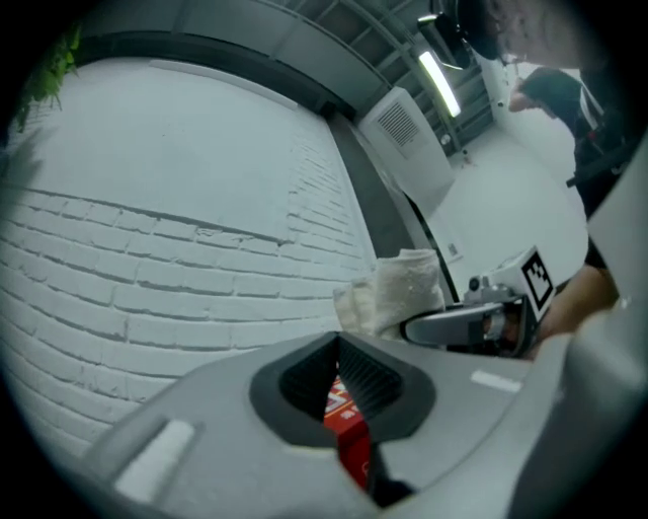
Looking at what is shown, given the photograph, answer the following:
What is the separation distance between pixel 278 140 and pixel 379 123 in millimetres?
1532

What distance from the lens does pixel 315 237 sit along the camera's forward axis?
60.2 centimetres

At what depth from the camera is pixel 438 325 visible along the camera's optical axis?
0.380 feet

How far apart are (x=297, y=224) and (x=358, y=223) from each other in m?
0.403

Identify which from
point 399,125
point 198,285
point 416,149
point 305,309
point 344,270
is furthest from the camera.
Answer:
point 416,149

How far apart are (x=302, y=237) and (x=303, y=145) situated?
0.777 meters

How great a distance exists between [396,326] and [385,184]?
837 mm

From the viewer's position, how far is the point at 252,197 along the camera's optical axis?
0.488 meters

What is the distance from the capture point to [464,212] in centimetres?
223.4

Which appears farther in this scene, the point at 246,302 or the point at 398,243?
the point at 398,243

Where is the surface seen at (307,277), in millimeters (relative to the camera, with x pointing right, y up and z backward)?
(-74, -66, -499)

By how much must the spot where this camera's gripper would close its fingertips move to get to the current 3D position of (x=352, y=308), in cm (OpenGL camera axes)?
(1.8, -0.4, -5.3)

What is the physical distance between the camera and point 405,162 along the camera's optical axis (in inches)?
80.21

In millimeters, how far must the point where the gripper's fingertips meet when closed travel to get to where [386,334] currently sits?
59

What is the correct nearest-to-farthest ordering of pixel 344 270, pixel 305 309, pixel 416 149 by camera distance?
pixel 305 309
pixel 344 270
pixel 416 149

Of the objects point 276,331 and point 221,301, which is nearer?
point 221,301

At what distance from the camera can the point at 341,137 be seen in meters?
1.233

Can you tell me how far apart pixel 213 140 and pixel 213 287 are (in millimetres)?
635

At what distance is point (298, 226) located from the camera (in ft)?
1.864

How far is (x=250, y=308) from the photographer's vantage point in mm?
349

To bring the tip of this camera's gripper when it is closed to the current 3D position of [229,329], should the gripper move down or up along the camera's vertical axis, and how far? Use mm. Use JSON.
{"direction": "down", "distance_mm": 115}

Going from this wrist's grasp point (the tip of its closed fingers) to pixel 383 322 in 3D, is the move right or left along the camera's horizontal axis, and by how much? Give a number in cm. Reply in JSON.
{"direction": "right", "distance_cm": 4.4}

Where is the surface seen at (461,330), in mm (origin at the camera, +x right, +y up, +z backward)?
(120, -67, -105)

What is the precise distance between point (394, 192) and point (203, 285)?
1.004 metres

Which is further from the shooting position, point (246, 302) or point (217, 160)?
point (217, 160)

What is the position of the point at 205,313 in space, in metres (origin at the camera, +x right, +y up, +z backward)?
(-0.282, -0.128, -0.277)

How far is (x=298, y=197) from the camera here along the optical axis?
640 millimetres
